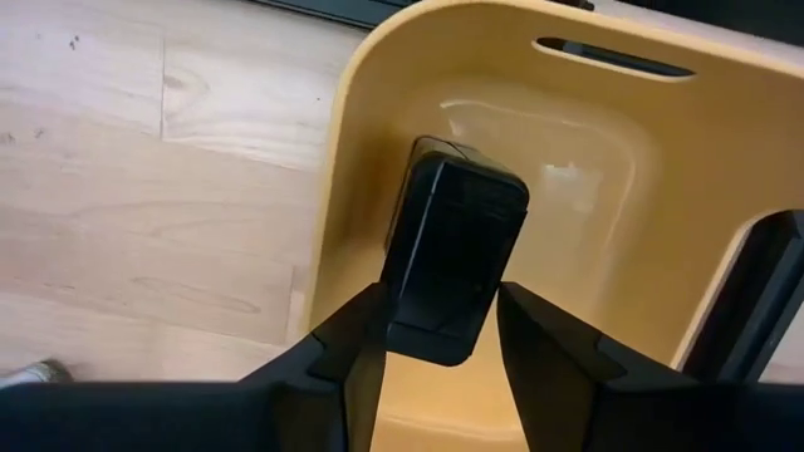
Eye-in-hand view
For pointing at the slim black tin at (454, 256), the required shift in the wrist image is up.
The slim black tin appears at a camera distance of 0.106 metres.
